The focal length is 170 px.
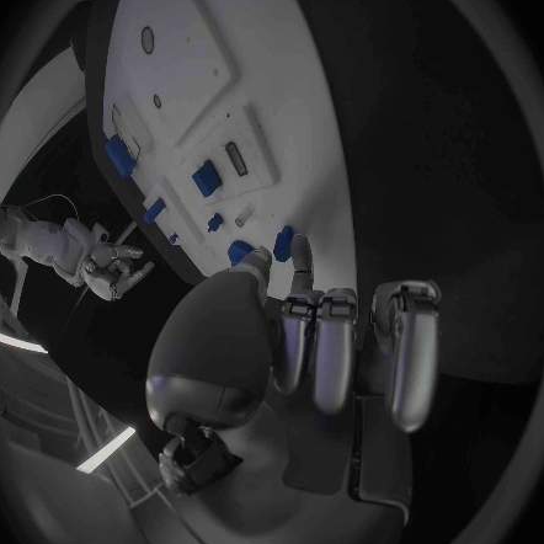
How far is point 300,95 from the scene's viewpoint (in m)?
0.076

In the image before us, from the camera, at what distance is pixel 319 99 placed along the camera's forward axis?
0.073 m

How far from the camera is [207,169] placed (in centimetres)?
13.3

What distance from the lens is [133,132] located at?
0.451ft

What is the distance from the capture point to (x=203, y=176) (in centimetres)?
13.2

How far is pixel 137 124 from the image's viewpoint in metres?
0.138

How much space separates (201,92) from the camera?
89 millimetres
